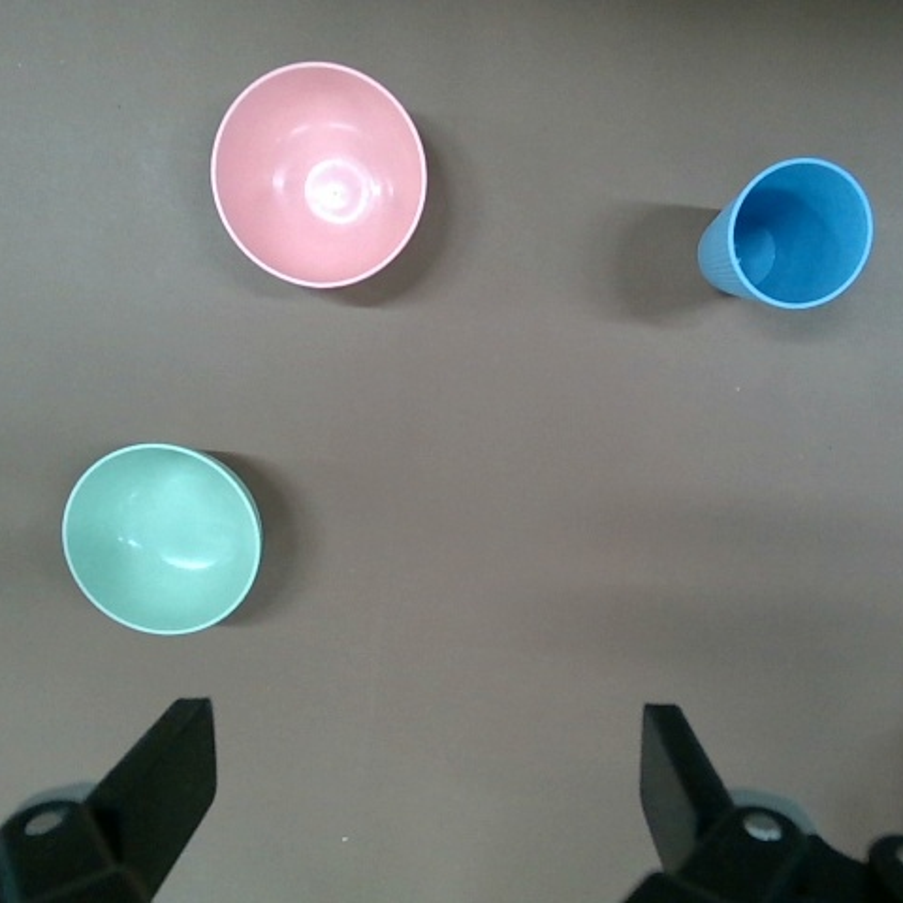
If every pixel's x were replaced by width minus x, which side would the green bowl at [162, 525] land on, left or right?
Answer: Right
Moving sideways at a steady speed, the pink bowl at [316, 160] would exit the picture quickest by heading which way, right or left?
Answer: Left
If the camera pans left, does the pink bowl at [316, 160] leave the frame earlier or later than whatever is at the centre right now?
Answer: Later
